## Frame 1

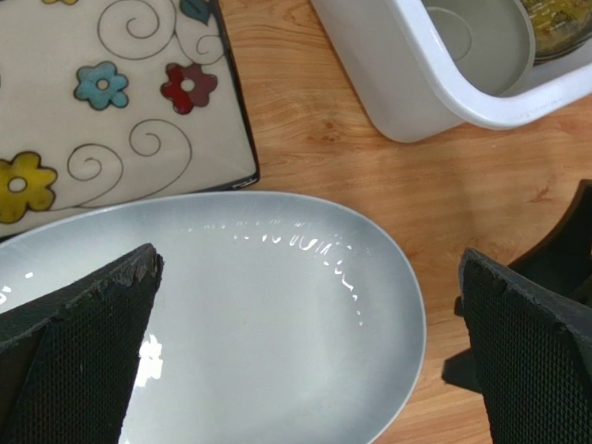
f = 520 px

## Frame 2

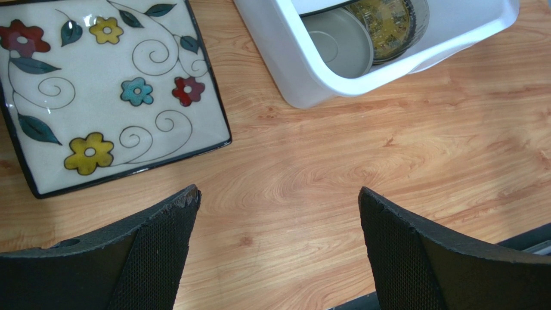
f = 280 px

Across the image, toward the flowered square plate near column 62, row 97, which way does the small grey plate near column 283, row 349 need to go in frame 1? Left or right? left
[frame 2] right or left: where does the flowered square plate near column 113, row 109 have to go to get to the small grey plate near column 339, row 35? right
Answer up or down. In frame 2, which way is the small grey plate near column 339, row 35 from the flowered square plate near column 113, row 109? up
